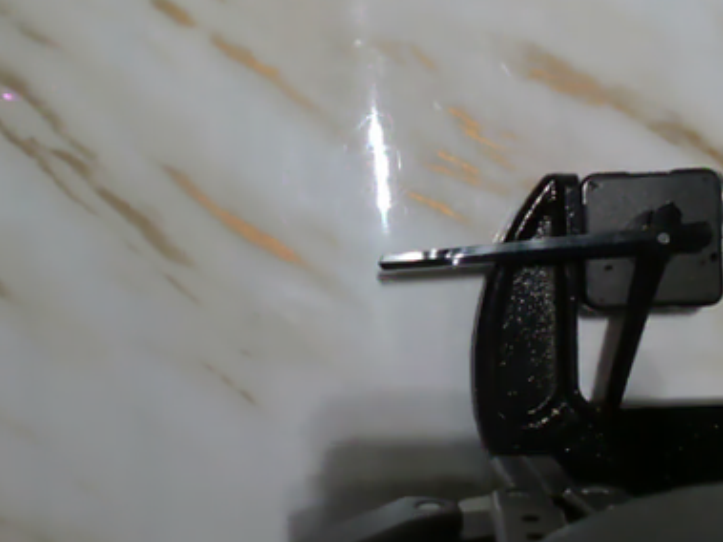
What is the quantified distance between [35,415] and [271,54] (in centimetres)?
18.2

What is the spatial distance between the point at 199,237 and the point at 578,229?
15.7cm

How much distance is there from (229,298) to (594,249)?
0.151 meters

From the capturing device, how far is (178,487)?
364 mm

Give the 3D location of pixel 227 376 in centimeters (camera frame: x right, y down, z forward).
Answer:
(-5.6, 4.5, 36.5)

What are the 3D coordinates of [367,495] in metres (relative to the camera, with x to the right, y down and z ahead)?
(0.002, 0.095, 0.364)

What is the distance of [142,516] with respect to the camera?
0.364 metres

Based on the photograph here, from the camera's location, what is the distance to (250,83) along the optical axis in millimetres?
368

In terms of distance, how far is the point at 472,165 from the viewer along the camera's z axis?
0.368m

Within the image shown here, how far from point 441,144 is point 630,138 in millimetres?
81

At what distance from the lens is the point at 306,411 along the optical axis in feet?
1.196

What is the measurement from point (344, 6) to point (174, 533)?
0.767 ft

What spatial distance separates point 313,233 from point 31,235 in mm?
119

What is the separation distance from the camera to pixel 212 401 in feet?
1.197

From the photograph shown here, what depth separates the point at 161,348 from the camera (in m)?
0.365

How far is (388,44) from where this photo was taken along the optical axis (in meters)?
0.369

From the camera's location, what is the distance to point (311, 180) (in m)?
0.367

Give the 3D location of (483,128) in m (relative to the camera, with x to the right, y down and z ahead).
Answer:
(0.052, -0.061, 0.368)
